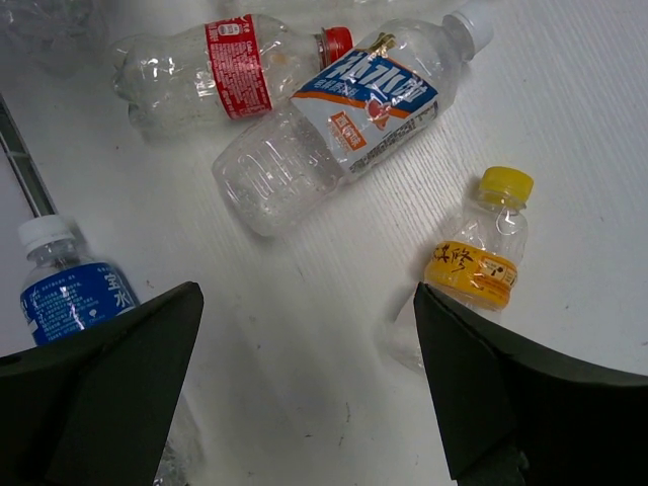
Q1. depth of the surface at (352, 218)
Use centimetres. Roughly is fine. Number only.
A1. 30

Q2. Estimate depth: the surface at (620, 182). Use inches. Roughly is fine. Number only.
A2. 11

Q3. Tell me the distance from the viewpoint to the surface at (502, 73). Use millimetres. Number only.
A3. 287

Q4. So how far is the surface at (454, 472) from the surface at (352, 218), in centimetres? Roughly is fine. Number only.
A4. 21

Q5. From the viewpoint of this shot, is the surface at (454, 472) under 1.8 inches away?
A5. no

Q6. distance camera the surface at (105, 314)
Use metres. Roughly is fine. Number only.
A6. 0.26

